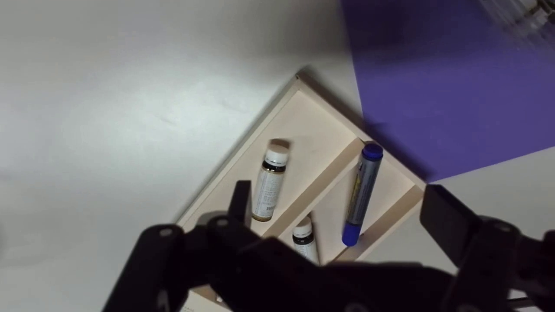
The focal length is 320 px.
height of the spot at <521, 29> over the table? 1.7 cm
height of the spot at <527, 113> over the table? 0.0 cm
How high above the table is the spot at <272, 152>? 1.9 cm
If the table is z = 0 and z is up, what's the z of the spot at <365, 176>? 2.7 cm
